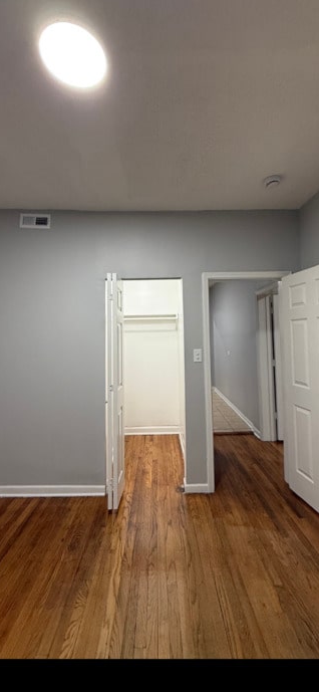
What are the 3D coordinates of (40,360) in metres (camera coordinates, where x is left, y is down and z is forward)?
(1.05, 0.12, 3.01)

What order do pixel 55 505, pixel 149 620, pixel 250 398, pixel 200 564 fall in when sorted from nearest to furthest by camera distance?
pixel 149 620 → pixel 200 564 → pixel 55 505 → pixel 250 398

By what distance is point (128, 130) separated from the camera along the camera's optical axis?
67.9 inches

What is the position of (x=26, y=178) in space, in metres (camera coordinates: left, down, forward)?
(0.94, -1.19, 2.33)

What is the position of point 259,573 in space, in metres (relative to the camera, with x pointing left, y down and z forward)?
(-0.55, 1.25, 1.95)

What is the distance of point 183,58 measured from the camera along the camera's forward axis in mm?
1270

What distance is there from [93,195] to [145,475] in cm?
262

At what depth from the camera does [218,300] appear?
22.9ft

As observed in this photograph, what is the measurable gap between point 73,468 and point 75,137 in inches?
99.9

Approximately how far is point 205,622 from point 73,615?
0.61 metres

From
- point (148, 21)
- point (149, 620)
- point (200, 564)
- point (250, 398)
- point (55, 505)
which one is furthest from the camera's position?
point (250, 398)

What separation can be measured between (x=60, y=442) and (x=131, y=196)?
2157mm

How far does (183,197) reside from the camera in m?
2.64

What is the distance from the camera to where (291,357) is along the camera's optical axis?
9.43ft

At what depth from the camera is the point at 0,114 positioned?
1.63 metres

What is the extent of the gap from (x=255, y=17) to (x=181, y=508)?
2887 millimetres

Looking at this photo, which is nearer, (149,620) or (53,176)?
(149,620)

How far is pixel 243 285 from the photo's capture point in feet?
16.5

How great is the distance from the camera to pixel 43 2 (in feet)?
3.38

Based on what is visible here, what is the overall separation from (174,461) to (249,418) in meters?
1.84

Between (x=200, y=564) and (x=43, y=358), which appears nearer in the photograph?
(x=200, y=564)

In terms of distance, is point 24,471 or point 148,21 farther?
point 24,471

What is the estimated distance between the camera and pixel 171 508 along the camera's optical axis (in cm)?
272
